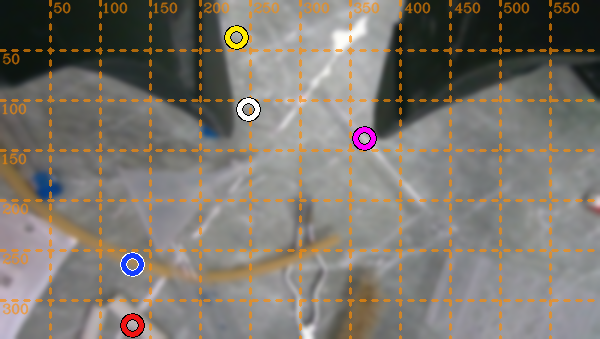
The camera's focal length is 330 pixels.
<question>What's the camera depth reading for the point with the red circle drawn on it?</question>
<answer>23.1 cm</answer>
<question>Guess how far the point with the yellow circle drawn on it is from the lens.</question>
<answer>23.8 cm</answer>
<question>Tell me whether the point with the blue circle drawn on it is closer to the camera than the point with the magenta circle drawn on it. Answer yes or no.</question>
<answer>Yes</answer>
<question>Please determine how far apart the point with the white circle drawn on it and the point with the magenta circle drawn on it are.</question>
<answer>9.4 cm</answer>
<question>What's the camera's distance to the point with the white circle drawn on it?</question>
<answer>24.5 cm</answer>
